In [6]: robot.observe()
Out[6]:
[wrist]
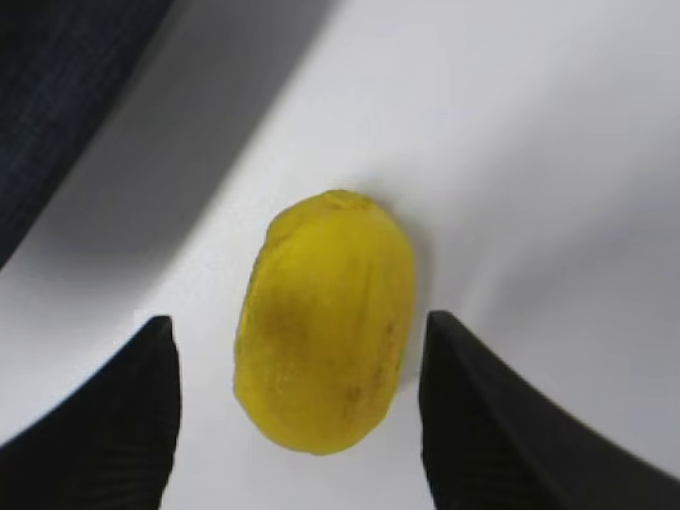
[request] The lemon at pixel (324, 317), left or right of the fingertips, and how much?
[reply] 0.8 centimeters to the right
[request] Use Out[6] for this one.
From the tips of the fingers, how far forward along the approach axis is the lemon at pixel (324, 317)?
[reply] 2.9 centimeters
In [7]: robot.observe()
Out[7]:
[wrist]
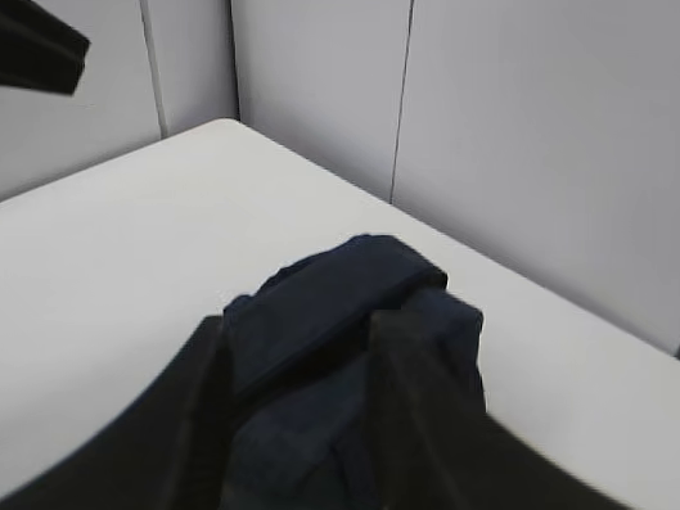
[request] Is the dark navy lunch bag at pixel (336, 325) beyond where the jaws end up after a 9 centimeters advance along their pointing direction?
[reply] yep
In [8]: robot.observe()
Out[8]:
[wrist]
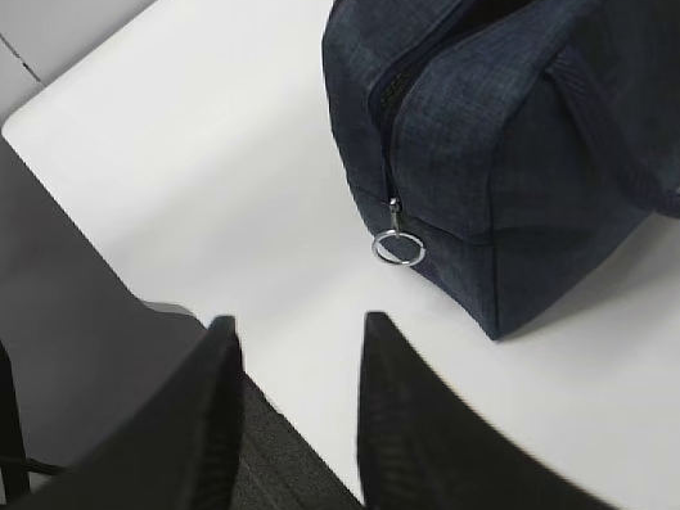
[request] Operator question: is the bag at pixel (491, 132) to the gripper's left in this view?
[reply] nope
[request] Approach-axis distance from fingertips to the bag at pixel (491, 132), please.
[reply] 13.2 centimeters
